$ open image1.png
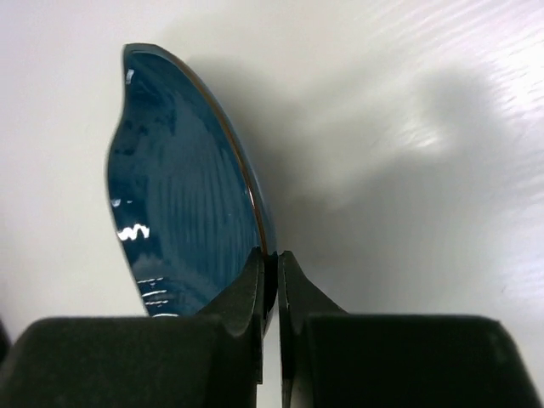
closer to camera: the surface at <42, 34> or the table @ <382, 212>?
The table @ <382, 212> is closer to the camera.
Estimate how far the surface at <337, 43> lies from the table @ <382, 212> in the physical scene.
I get 8.7 centimeters.
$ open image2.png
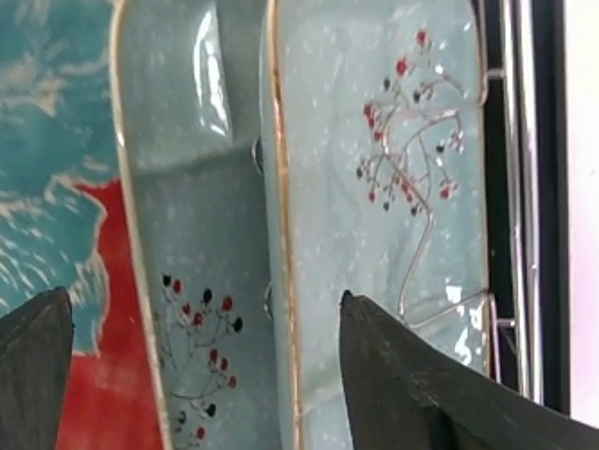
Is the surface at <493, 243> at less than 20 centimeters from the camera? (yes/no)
No.
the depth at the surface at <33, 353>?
11.8 centimeters from the camera.
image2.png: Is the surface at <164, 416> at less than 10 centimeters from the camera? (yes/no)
No.
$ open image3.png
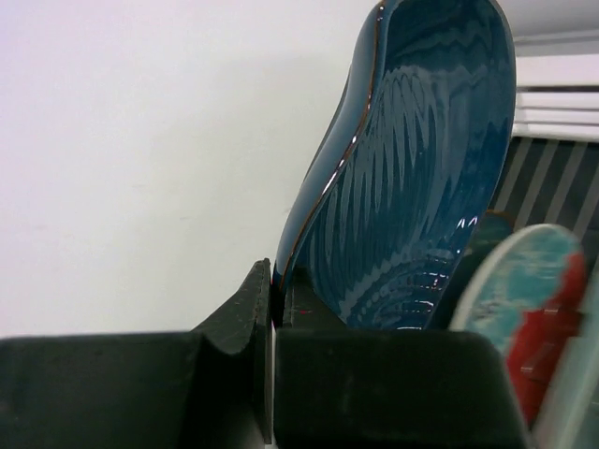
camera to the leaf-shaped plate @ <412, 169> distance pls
About 18.3 centimeters from the camera.
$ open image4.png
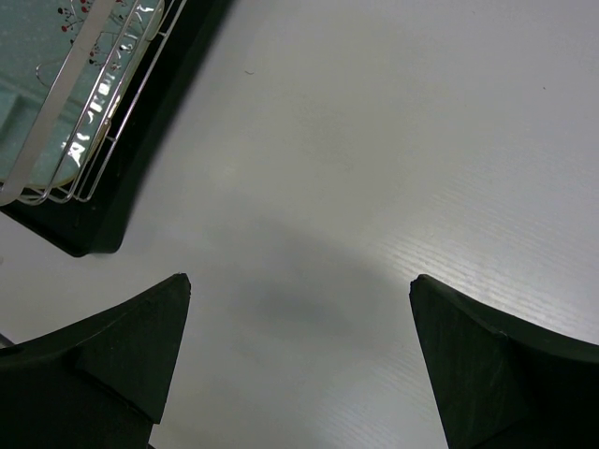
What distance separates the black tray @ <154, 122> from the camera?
It's about 34.3 centimeters away.
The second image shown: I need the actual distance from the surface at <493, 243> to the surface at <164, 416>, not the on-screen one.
I'd say 15.9 centimeters.
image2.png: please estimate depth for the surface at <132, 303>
I'd estimate 32.0 centimeters.
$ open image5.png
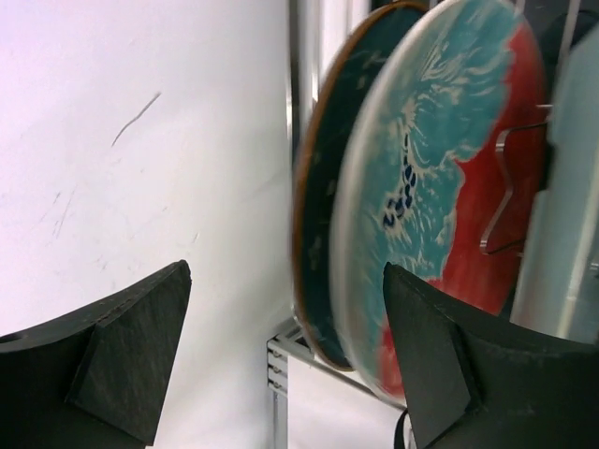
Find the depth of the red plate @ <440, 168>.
Roughly 20.2 centimeters from the viewpoint.
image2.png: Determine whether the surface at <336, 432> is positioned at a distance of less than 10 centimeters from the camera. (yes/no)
No.
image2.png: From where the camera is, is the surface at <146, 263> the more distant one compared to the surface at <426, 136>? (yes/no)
No.
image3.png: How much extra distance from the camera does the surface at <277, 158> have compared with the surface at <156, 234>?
About 8.2 centimeters.
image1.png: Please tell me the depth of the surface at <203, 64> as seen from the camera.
20.1 centimeters from the camera.
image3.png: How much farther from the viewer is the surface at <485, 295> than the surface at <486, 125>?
Depth difference is 13.6 centimeters.
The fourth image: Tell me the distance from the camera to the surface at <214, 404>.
It's about 34.0 centimeters away.
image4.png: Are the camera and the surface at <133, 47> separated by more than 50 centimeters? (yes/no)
No.
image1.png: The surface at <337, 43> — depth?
Estimated at 16.3 centimeters.
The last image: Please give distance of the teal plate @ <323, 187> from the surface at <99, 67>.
Best guess: 30.3 centimeters.
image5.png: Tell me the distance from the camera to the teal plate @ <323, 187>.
The depth is 14.9 centimeters.
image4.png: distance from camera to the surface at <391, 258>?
The camera is 32.3 centimeters from the surface at <391, 258>.
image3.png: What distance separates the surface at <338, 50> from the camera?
Estimated at 51.6 centimeters.
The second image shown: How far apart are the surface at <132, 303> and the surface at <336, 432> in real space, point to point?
It's about 12.1 centimeters.
